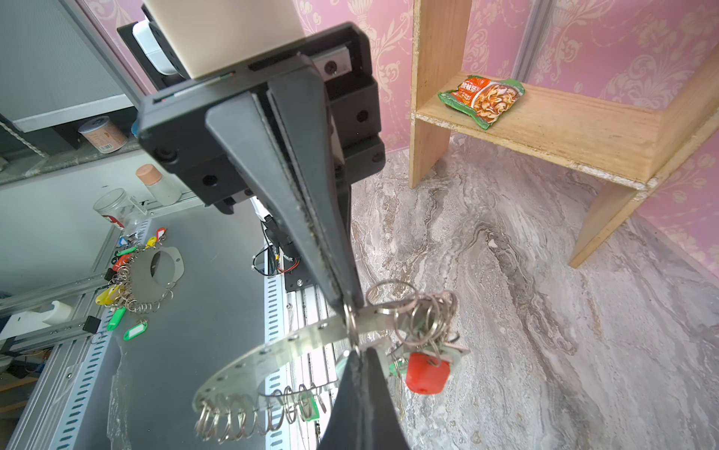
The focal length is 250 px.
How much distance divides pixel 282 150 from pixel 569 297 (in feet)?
1.96

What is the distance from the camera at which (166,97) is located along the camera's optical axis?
10.1 centimetres

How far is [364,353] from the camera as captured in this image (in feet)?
0.29

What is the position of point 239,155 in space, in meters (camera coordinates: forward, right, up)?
(0.086, -0.042, 0.020)

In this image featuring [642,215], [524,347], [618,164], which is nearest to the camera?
[618,164]

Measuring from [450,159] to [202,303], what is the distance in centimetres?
73.2

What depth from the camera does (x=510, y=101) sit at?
1.590ft

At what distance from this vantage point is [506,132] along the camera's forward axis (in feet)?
1.49

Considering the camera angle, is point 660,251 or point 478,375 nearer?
point 478,375

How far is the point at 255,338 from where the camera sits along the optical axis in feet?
1.66

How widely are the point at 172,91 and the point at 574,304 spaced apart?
0.63 meters

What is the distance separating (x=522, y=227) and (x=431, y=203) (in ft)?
0.69

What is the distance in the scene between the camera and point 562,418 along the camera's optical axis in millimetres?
379

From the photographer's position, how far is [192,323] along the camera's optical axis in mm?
540

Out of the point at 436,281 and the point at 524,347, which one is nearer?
the point at 524,347

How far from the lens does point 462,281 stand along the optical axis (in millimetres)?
523

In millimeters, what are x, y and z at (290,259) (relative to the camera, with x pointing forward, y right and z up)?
(599, -168, -89)

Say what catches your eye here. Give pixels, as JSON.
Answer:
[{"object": "red-tagged key", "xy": [426, 374]}]
